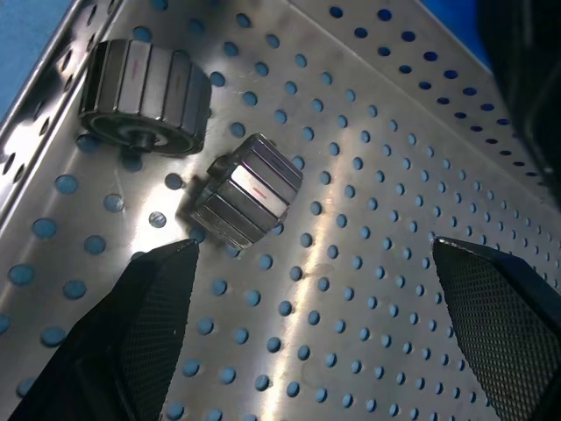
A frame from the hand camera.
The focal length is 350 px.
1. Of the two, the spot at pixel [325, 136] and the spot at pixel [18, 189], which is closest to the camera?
spot at pixel [18, 189]
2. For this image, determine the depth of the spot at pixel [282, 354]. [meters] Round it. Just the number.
0.16
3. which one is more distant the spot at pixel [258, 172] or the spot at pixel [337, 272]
spot at pixel [337, 272]
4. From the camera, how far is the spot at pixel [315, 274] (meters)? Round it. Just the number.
0.17
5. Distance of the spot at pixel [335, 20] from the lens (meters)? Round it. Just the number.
0.17
